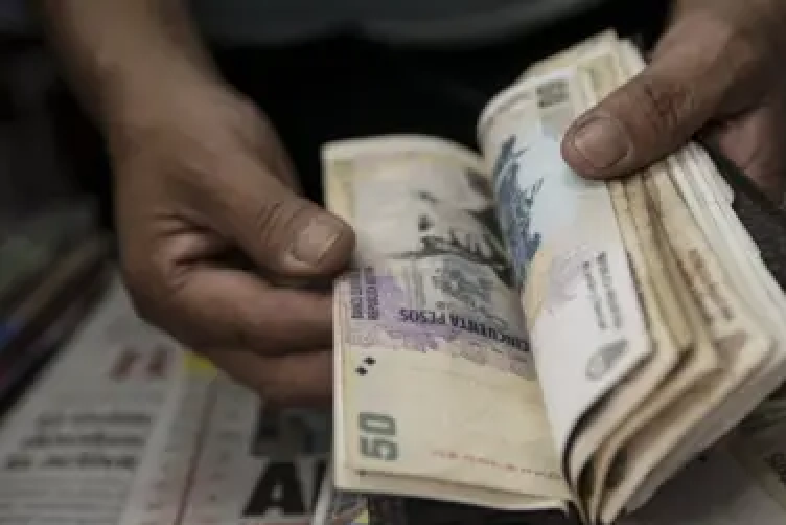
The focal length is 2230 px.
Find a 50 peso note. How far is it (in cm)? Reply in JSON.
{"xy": [433, 337], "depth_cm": 38.9}
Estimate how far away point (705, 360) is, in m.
0.348
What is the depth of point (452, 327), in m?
0.393
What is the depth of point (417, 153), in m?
0.439
